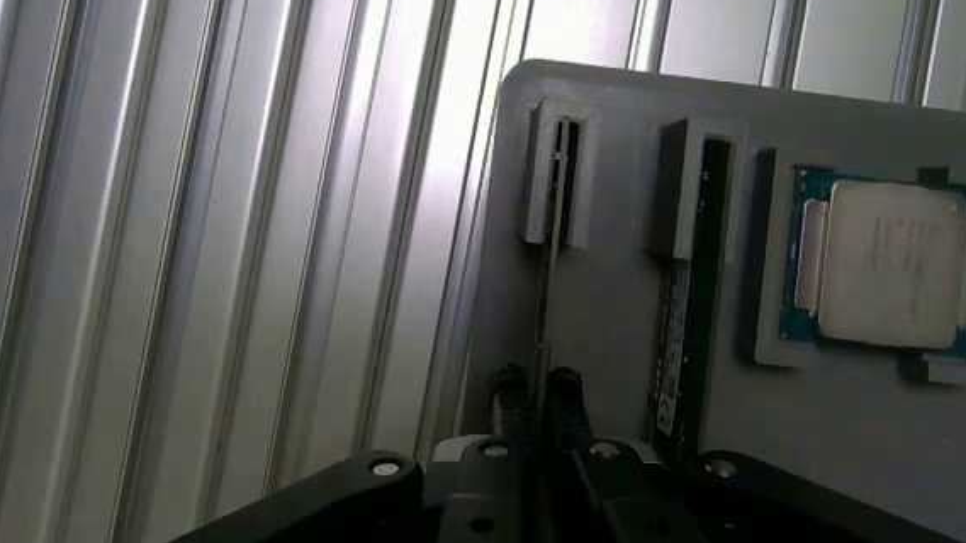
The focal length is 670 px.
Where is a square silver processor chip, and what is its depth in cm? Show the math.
Position in the image: (893, 257)
Opposite edges: (883, 345), (902, 183)
Size in pixels = sqrt((902 - 883)^2 + (345 - 183)^2) = 163 px
True size: about 4.3 cm
Distance from the camera = focal length * true size / size in pixels = 670 * 4.3 / 163 = 17.7 cm
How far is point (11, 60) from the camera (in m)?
0.185
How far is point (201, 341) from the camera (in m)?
0.184
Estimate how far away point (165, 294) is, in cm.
18.5
